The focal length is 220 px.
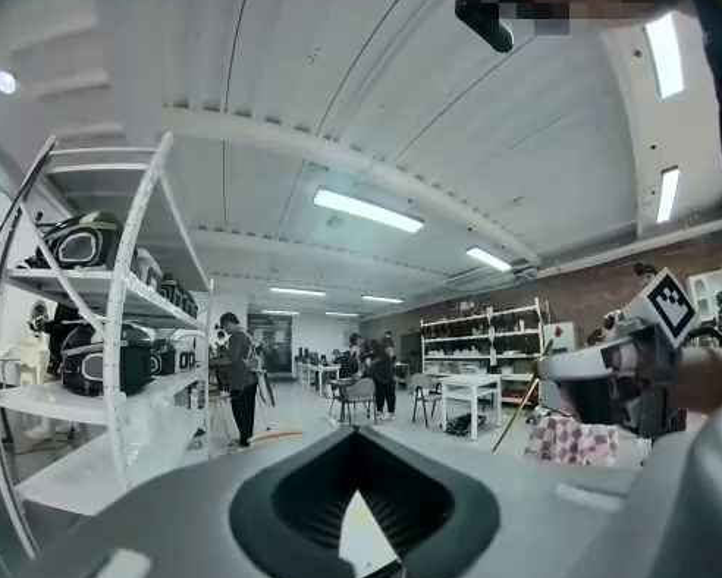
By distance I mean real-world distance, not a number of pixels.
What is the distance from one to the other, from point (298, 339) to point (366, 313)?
1.79 m

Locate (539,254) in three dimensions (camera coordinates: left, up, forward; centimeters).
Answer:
(-346.6, 74.8, 371.1)

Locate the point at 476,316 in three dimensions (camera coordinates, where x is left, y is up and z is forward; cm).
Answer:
(-240.4, -52.8, 432.2)

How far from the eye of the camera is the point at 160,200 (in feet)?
2.32

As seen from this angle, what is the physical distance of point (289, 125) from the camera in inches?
59.04

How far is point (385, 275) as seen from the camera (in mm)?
4743

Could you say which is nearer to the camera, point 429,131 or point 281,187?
point 429,131

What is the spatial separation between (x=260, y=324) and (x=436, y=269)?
4236 millimetres

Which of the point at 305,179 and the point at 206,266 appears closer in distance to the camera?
the point at 305,179

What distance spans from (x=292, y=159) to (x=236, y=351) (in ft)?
6.58

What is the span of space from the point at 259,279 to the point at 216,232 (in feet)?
6.86

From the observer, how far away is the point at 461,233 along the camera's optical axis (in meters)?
3.20

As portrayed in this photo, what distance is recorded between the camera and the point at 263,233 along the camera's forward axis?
10.082 feet

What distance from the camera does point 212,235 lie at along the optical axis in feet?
9.20

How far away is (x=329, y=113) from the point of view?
1443 mm

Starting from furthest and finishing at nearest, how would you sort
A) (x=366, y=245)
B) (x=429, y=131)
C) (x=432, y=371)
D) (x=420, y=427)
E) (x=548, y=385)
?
(x=432, y=371)
(x=366, y=245)
(x=420, y=427)
(x=429, y=131)
(x=548, y=385)

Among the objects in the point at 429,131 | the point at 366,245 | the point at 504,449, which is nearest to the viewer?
the point at 429,131

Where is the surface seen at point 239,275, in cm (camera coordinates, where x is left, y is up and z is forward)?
(266.1, 35.1, 451.4)

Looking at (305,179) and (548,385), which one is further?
(305,179)

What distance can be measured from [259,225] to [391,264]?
2453mm

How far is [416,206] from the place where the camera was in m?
2.60

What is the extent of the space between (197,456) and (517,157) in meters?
4.02

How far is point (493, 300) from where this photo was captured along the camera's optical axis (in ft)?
14.45
